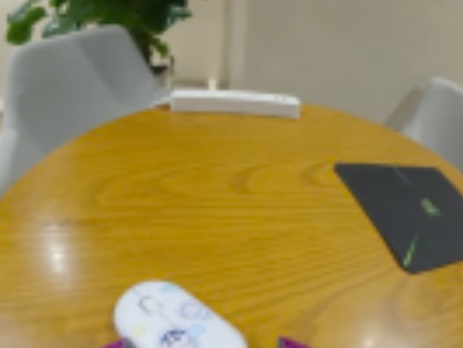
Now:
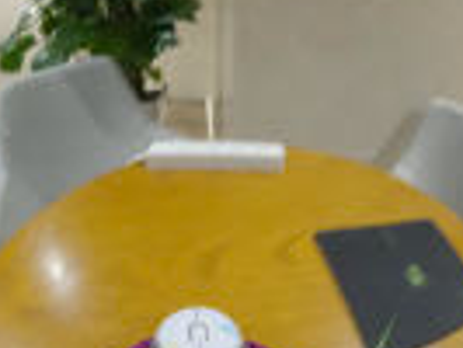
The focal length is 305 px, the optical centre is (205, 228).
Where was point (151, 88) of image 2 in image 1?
[157, 63]
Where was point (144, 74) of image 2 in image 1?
[151, 48]
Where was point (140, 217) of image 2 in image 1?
[167, 145]
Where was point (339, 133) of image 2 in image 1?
[345, 105]
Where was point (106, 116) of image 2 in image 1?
[117, 81]
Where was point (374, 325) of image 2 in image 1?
[399, 240]
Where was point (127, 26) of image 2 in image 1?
[137, 0]
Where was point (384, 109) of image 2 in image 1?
[388, 84]
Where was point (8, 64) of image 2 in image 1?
[17, 35]
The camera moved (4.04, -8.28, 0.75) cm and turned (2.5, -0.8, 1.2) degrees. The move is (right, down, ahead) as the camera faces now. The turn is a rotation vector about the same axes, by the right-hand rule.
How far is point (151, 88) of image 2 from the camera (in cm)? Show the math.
Match in image 1: (157, 63)
Lens distortion: too large to triangulate
Depth ≈ 167.5 cm
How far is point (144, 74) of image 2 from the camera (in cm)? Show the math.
Match in image 1: (151, 48)
Lens distortion: too large to triangulate
Depth ≈ 155.9 cm
